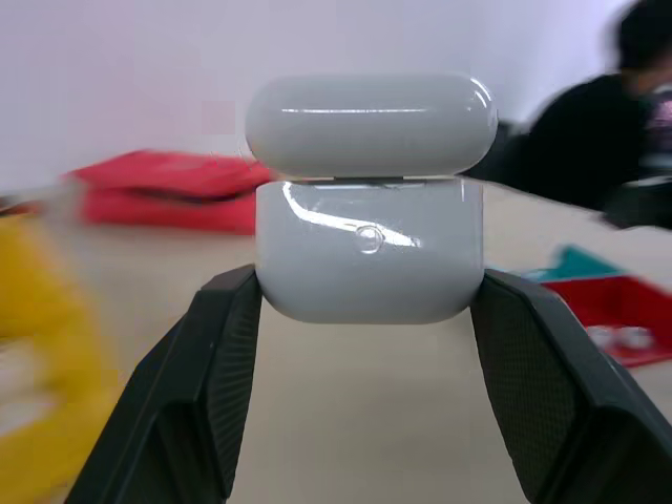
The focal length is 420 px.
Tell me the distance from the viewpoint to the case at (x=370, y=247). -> Roughly 8.5 centimetres from the viewpoint.
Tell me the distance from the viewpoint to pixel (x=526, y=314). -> Roughly 7.1 centimetres from the viewpoint.
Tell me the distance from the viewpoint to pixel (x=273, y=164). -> Roughly 8.8 centimetres from the viewpoint.
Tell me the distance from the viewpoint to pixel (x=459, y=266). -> Roughly 8.5 centimetres from the viewpoint.
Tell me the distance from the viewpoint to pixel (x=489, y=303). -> Roughly 8.7 centimetres from the viewpoint.
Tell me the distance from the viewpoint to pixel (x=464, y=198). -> Roughly 8.7 centimetres from the viewpoint.
